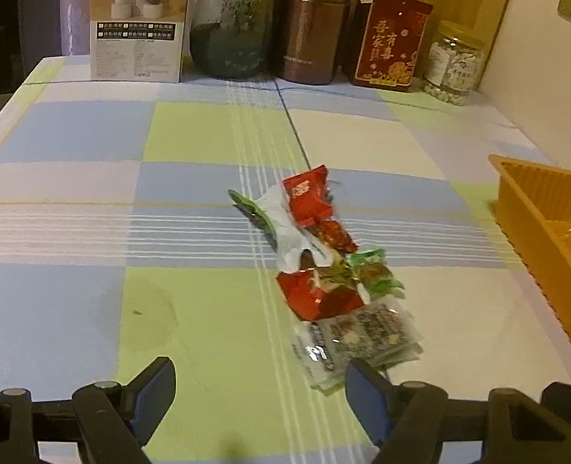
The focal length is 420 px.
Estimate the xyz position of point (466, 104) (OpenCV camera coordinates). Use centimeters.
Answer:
(34.6, -24.8, 72.4)

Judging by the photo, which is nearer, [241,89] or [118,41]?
[118,41]

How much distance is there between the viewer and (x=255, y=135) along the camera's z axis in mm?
486

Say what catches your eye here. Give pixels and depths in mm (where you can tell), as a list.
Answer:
- dark glass jar [232, 23]
- checked tablecloth [49, 301]: 259 mm
- red box [392, 40]: 618 mm
- white carton [141, 18]: 492 mm
- small green sweet [371, 272]: 324 mm
- yellow lid [461, 32]: 633 mm

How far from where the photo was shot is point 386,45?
0.624 meters

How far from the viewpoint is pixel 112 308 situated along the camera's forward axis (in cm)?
26.8

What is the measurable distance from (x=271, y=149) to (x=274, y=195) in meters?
0.110

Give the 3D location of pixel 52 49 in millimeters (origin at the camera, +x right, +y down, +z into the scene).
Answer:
(-518, -426, 781)

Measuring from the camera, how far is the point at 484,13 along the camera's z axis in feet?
2.267

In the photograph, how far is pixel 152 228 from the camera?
1.096 feet

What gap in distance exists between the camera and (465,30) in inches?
25.95

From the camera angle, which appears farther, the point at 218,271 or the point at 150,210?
the point at 150,210

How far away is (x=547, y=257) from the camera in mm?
341

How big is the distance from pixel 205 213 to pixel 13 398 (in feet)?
0.950

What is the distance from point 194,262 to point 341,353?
0.133 meters

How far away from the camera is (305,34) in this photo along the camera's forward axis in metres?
0.590

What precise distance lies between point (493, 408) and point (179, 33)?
1.877ft

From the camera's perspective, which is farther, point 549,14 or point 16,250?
point 549,14
